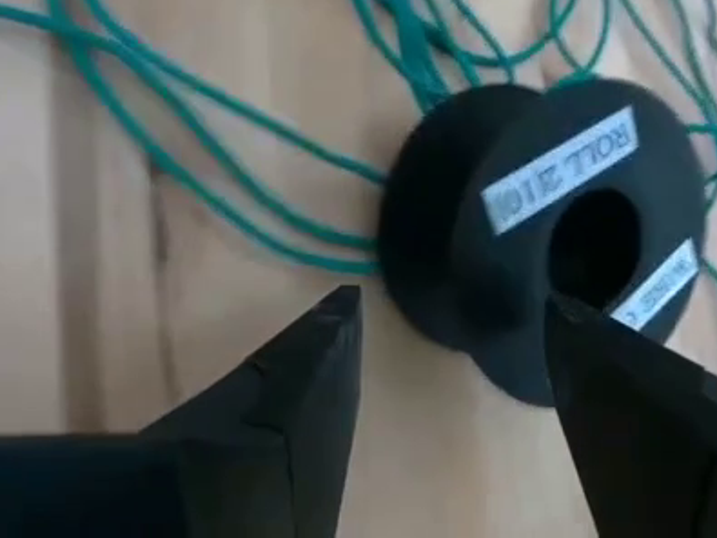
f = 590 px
Query: Would moving right or moving left take the gripper toward the white label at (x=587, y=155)?
Result: right
Query: Does the black spool sit right of your fingertips? (Y/N)
Result: Y
